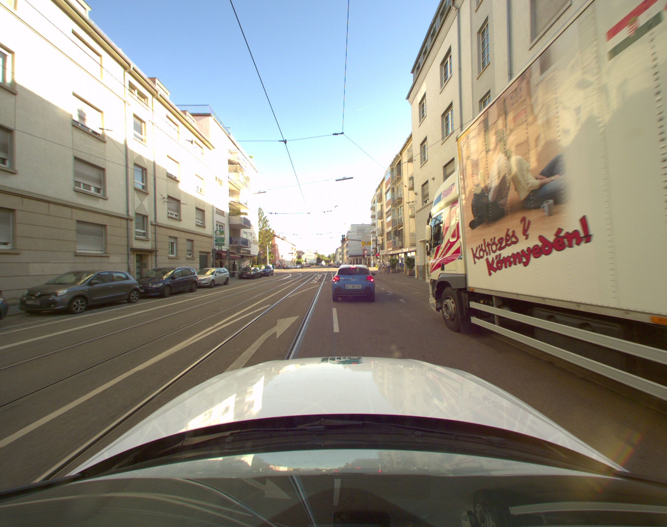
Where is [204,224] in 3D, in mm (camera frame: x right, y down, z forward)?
(-13819, -3837, 25729)

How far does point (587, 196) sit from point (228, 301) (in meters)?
11.2

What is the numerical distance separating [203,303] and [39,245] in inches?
320

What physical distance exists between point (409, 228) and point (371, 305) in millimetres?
19926

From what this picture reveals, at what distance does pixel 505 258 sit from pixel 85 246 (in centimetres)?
1876

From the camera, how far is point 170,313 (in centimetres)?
813

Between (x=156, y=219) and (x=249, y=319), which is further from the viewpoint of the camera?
(x=156, y=219)

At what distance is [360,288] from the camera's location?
30.5ft

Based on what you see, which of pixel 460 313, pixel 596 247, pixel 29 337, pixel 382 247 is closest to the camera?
pixel 596 247

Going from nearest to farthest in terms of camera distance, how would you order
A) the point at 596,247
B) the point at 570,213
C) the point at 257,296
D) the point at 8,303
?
the point at 596,247
the point at 570,213
the point at 8,303
the point at 257,296

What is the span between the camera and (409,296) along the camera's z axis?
11.3m

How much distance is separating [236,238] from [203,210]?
404 inches

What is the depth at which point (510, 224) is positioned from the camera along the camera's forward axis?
3454mm

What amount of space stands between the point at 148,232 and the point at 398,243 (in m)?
23.5

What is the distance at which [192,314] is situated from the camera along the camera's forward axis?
25.7 feet

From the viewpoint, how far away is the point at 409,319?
6695mm

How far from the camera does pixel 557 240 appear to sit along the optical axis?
274cm

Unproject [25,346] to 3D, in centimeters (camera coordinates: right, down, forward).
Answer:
(-629, 168, 502)

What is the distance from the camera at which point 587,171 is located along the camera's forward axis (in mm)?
2375

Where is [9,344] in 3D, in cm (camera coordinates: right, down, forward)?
(-685, 171, 520)

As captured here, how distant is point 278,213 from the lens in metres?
20.0

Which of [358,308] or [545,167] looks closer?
[545,167]

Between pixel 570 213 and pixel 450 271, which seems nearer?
pixel 570 213
